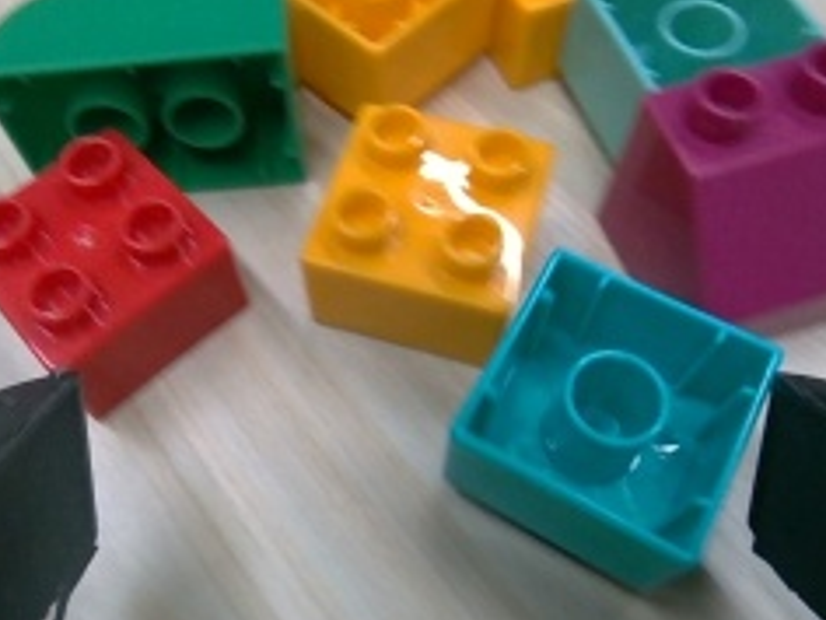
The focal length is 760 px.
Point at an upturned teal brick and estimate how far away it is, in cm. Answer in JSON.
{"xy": [614, 415], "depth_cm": 10.7}
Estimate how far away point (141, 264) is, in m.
0.111
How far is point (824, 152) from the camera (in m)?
0.102
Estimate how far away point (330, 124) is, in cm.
14.4
